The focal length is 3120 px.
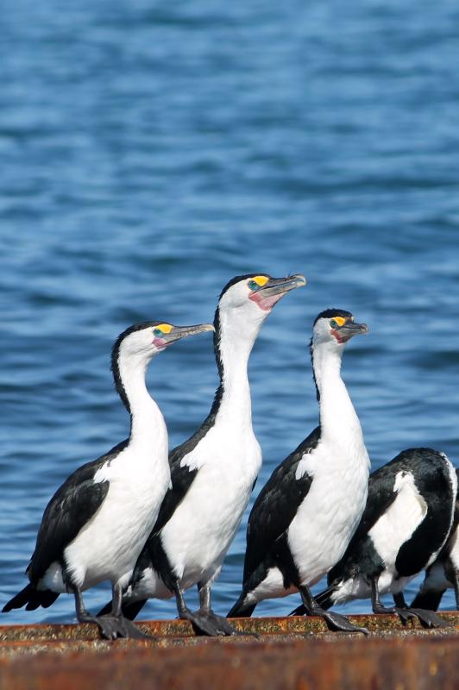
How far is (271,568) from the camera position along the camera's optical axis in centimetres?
1906

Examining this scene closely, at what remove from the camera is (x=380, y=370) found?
3975 centimetres

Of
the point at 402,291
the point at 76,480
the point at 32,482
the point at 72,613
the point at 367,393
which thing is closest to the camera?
the point at 76,480

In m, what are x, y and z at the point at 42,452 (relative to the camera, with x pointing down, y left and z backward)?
(1.11, 1.94, -32.37)

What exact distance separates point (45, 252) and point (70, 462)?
19671 millimetres

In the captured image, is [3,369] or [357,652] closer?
[357,652]

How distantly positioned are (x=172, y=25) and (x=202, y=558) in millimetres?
60269

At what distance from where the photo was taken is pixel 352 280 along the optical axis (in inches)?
1860

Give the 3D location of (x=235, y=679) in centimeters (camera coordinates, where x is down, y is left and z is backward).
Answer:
(130, -2, -1217)

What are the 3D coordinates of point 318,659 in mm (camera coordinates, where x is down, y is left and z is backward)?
(1254, -356, -12453)

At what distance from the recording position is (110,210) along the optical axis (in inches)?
2224

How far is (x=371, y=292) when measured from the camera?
45.7 metres

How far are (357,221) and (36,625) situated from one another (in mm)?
38928

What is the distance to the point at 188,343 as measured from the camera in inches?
1667

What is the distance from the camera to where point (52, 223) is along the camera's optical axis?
180 feet

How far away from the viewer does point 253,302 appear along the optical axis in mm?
19344

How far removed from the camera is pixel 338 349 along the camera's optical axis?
64.1ft

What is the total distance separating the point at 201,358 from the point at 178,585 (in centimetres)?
2272

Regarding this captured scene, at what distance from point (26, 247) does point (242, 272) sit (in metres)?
5.72

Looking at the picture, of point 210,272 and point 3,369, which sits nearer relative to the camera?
point 3,369

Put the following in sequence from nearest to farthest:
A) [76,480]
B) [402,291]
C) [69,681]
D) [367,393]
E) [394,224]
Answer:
[69,681], [76,480], [367,393], [402,291], [394,224]

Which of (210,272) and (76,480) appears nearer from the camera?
(76,480)

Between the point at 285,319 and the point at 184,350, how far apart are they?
2.60 meters
